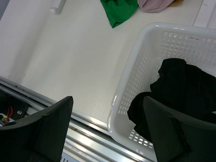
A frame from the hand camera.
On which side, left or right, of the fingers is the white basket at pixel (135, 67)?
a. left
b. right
b.
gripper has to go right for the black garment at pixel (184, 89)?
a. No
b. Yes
b.
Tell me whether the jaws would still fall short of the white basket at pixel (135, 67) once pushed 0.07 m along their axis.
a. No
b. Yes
b.
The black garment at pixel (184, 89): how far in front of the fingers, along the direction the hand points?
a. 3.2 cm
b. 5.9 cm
b.
